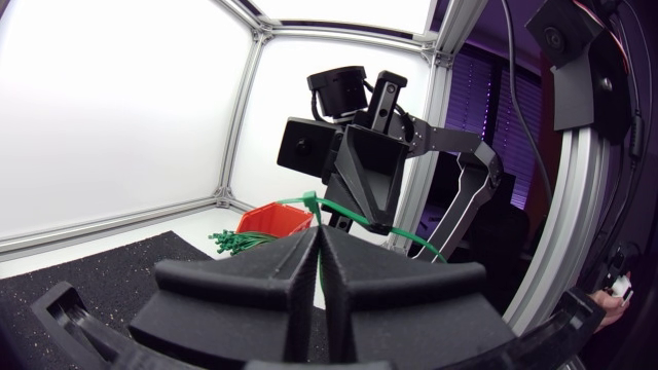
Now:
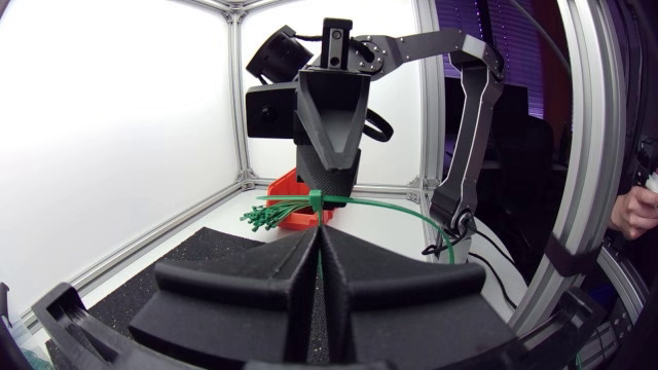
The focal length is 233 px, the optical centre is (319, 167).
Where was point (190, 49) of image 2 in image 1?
[211, 54]
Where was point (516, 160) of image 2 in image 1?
[486, 244]
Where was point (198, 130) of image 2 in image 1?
[193, 135]
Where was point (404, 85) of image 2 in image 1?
hidden
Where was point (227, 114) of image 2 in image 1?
[224, 129]
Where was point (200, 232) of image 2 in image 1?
[167, 235]
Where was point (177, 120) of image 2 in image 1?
[176, 119]
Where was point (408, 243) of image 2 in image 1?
hidden
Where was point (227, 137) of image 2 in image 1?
[217, 149]
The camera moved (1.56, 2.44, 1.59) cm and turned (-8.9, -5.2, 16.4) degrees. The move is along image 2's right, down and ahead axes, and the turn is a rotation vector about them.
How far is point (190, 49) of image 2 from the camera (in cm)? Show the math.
Match in image 1: (211, 54)
Lens distortion: too large to triangulate
Estimated depth ≈ 64.3 cm
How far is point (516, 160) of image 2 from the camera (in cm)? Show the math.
Match in image 1: (486, 244)
Lens distortion: too large to triangulate
Estimated depth ≈ 93.9 cm
